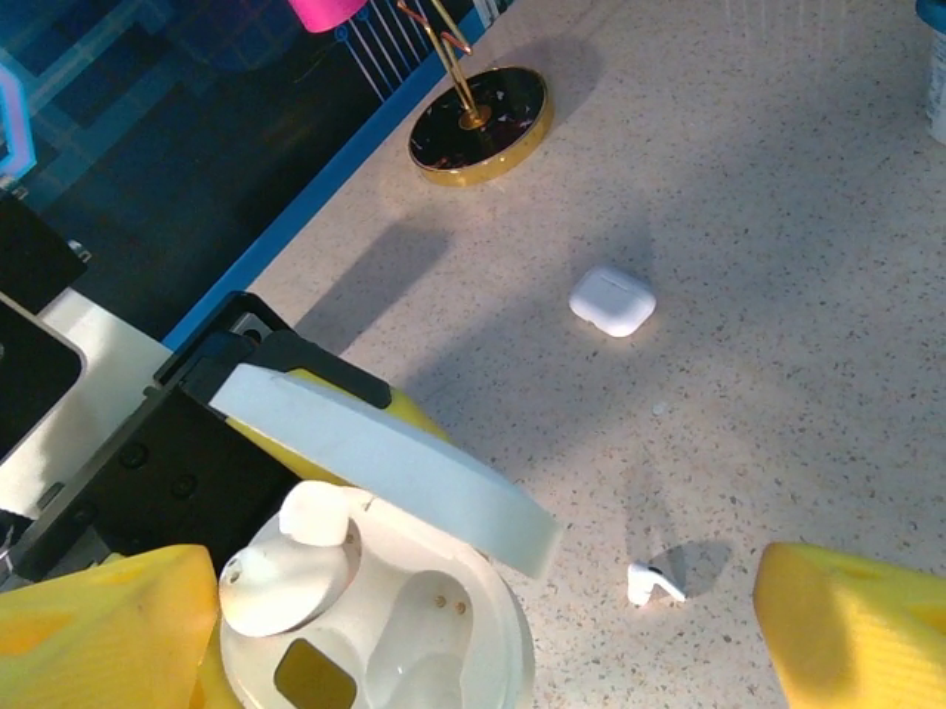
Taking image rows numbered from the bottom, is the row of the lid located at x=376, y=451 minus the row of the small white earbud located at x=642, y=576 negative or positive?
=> positive
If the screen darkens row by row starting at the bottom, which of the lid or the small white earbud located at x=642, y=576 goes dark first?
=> the small white earbud
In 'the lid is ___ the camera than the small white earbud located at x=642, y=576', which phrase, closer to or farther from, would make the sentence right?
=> closer to
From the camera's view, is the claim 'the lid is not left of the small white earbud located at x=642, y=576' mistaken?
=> yes
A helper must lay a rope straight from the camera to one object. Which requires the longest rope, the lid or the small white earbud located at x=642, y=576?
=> the small white earbud
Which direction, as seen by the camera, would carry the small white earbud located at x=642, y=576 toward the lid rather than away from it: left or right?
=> left
